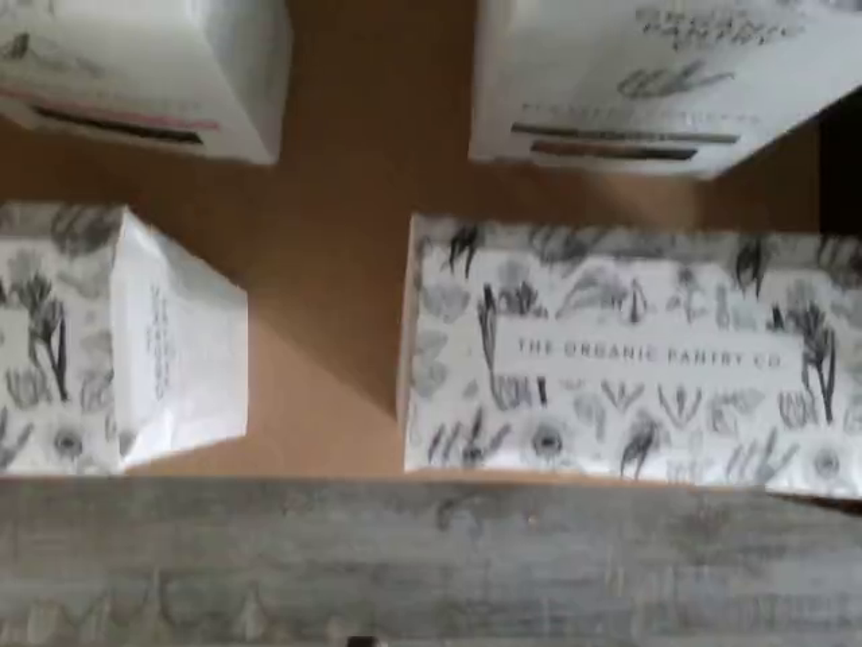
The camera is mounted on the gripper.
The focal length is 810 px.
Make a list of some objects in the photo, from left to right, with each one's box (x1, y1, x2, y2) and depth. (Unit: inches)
1. white carton box: [0, 0, 292, 164], 10.9 in
2. white floral box: [0, 204, 248, 474], 7.8 in
3. white floral box: [399, 217, 862, 497], 8.0 in
4. white carton box: [470, 0, 862, 177], 11.3 in

